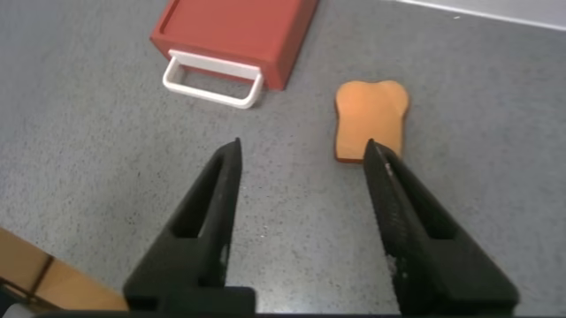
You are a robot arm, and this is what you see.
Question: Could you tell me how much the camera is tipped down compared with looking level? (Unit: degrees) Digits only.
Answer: 70

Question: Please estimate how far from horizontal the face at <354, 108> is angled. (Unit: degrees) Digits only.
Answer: 1

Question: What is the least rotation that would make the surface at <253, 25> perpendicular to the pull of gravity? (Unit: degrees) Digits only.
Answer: 2

